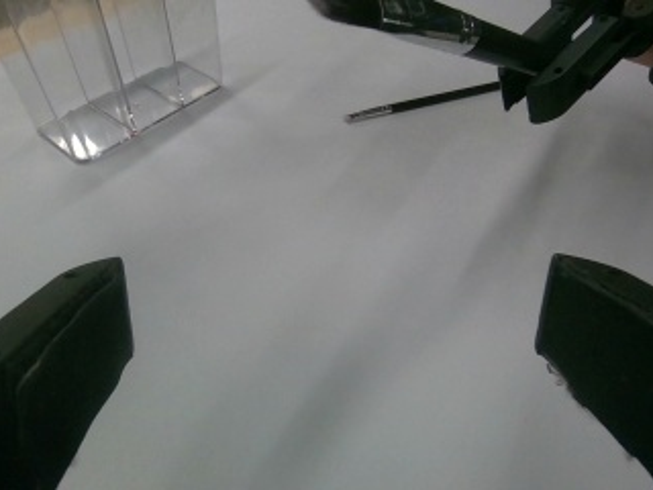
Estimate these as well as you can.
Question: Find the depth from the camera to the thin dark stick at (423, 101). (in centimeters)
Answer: 33.0 cm

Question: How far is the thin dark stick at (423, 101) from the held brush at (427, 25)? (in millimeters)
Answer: 208 mm

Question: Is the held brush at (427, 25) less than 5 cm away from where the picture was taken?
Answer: no

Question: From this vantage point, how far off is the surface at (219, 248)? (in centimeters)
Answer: 23.3 cm

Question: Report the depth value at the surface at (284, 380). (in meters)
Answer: 0.190 m

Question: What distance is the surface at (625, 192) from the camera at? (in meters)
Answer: 0.287 m

